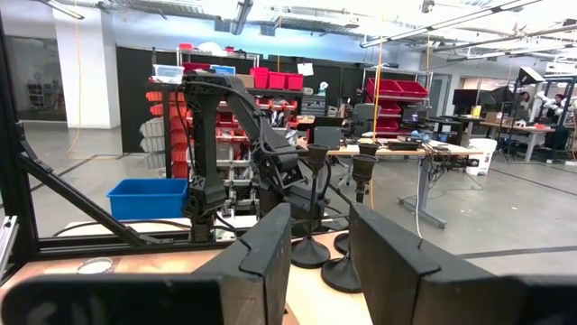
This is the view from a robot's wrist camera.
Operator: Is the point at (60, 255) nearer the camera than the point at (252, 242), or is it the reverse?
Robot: The point at (252, 242).
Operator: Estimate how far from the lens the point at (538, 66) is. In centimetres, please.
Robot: 592.8cm.
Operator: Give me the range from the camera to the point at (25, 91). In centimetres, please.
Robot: 512.1cm.
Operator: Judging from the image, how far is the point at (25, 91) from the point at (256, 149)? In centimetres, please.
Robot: 662.2cm.
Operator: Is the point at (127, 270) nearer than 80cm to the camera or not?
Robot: Yes.
